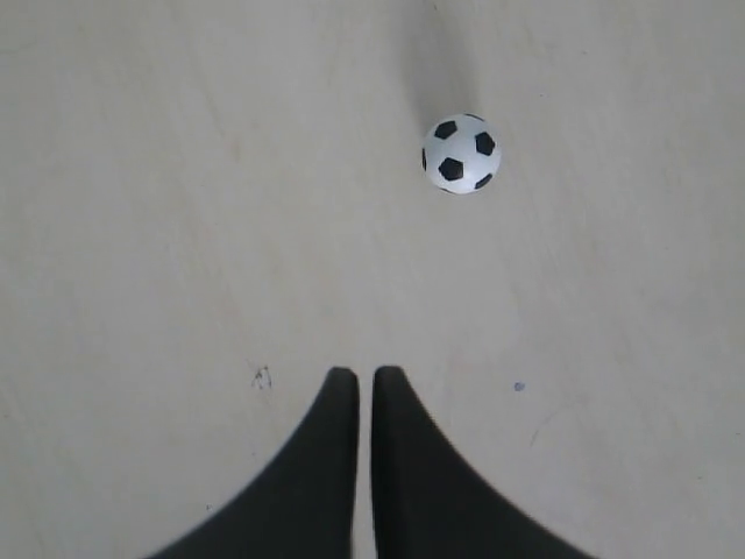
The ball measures 3.3 cm across.
